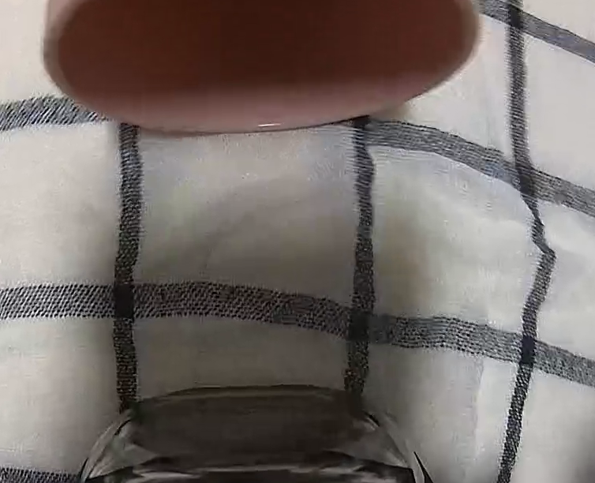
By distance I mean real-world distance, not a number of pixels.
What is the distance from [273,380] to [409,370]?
0.035 m

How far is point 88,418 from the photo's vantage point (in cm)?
11.1

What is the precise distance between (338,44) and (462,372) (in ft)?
0.283

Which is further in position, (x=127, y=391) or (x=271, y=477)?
(x=127, y=391)

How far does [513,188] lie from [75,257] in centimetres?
11.6

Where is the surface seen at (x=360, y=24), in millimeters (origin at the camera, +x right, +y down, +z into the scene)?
(13, -45, 93)

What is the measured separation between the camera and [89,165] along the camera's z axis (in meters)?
0.114

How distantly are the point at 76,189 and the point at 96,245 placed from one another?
0.016 m

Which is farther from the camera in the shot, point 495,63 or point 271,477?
point 495,63

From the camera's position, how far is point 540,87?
126 mm

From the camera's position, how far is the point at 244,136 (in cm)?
11.6

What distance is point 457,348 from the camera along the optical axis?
12.0 centimetres

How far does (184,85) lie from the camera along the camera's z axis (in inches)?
4.06

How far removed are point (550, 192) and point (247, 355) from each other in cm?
9.5

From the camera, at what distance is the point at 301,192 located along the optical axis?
0.383ft

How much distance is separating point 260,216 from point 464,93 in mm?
65

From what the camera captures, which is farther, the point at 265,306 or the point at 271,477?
the point at 265,306

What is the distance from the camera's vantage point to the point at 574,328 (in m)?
0.125

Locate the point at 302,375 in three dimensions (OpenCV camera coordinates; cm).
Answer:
(0.1, 3.3, 11.7)

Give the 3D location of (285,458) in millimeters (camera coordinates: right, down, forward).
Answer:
(-2, 38, 79)

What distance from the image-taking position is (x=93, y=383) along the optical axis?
0.367 feet
